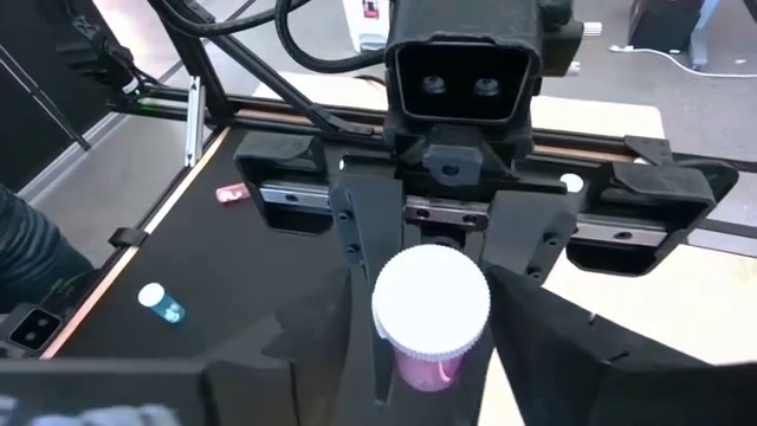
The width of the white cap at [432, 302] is 2.6 centimeters.
